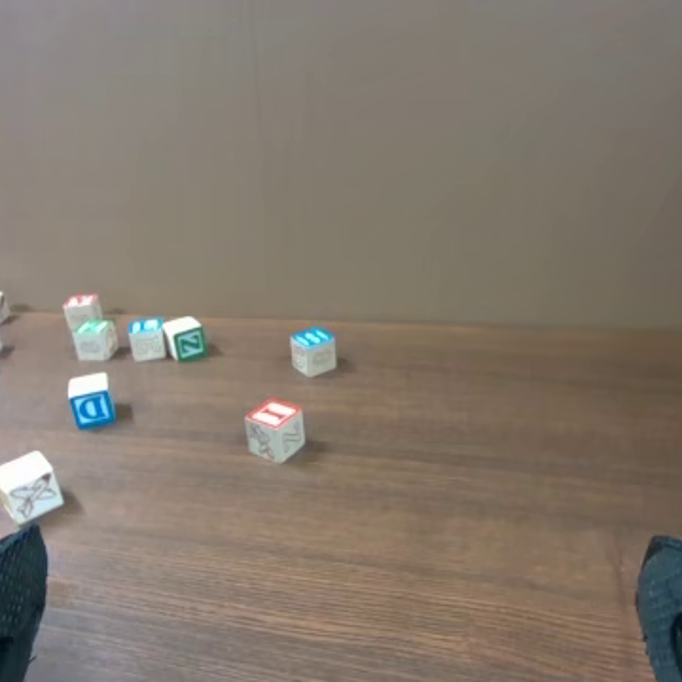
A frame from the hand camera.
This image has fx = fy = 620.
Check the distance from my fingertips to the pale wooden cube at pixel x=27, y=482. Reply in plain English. 34.4 cm.
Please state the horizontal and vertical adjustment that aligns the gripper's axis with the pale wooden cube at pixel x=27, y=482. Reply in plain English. The gripper should go 19.5 cm to the left and 16.4 cm down.
